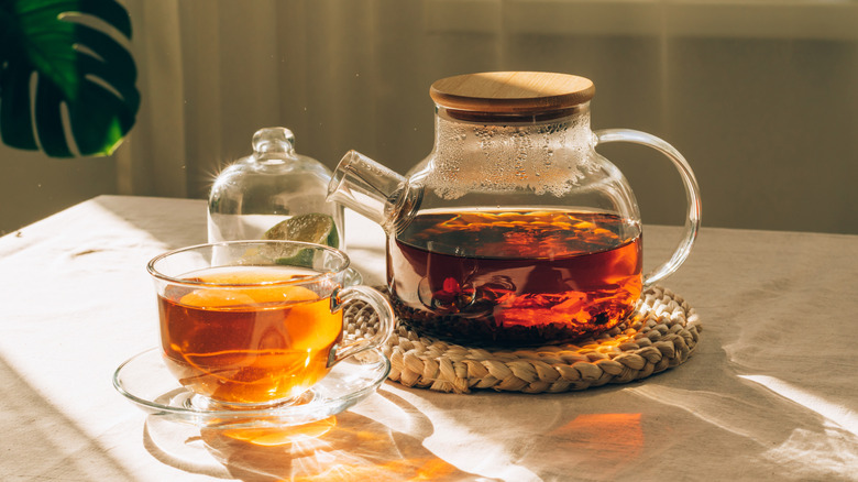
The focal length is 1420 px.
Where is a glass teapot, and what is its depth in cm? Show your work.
Pixel: (513, 214)
Endpoints: (328, 190), (694, 237)
Size in pixels = √((694 − 328)² + (237 − 190)²) = 369 px
True size ≈ 20.5 cm
Distance = focal length × true size ÷ size in pixels = 1420 × 20.5 ÷ 369 = 78.9 cm
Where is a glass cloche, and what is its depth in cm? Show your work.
Pixel: (271, 190)
Endpoints: (209, 206), (330, 176)
Size in pixels = √((330 − 209)² + (206 − 176)²) = 125 px
True size ≈ 8.9 cm
Distance = focal length × true size ÷ size in pixels = 1420 × 8.9 ÷ 125 = 101.1 cm
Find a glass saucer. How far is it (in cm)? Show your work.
Pixel: (307, 409)
Endpoints: (122, 394), (386, 376)
Size in pixels = √((386 − 122)² + (394 − 376)²) = 265 px
True size ≈ 13.5 cm
Distance = focal length × true size ÷ size in pixels = 1420 × 13.5 ÷ 265 = 72.3 cm
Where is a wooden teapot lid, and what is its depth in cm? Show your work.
Pixel: (513, 91)
Endpoints: (429, 94), (594, 91)
Size in pixels = √((594 − 429)² + (94 − 91)²) = 165 px
True size ≈ 9.1 cm
Distance = focal length × true size ÷ size in pixels = 1420 × 9.1 ÷ 165 = 78.3 cm
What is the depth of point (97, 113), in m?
0.588
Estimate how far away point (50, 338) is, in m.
0.835
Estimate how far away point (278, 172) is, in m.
1.013
